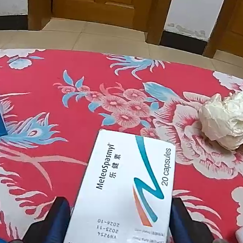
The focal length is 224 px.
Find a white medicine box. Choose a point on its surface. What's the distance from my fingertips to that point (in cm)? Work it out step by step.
Where the fingertips would meet: at (120, 203), depth: about 13.1 cm
White medicine box: at (123, 209), depth: about 10.9 cm
Forward = object depth - fingertip depth = 10.9 - 13.1 = -2.2 cm
Right of the fingertips: about 0.2 cm
Down from the fingertips: about -0.2 cm
Distance = sqrt(forward^2 + right^2 + down^2) = sqrt((-2.2)^2 + 0.2^2 + (-0.2)^2) = 2.2 cm
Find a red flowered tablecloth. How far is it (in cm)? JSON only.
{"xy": [51, 107], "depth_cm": 18.9}
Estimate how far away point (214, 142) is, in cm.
19.3
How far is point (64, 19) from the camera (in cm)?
159.0
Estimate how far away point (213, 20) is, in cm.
132.4
